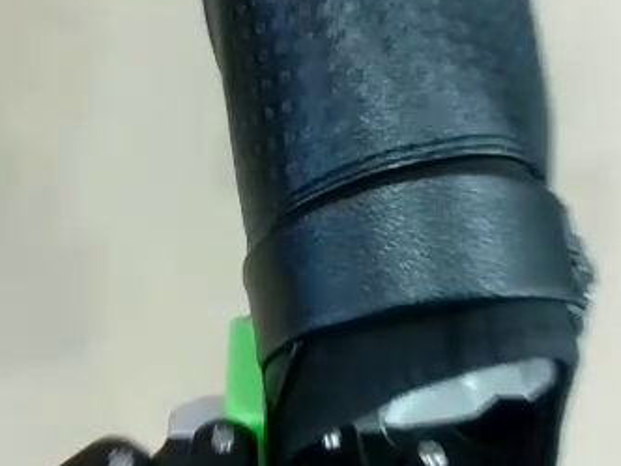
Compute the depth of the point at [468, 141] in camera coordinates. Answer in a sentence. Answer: Its depth is about 11.3 centimeters.
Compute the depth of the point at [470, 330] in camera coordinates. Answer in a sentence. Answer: Its depth is about 10.3 centimeters.
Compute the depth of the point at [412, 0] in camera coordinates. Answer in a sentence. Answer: Its depth is about 11.5 centimeters.
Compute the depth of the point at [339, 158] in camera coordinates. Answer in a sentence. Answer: Its depth is about 11.4 centimeters.
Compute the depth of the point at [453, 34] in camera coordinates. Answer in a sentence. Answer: Its depth is about 11.6 centimeters.
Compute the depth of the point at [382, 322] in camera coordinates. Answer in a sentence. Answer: Its depth is about 10.5 centimeters.
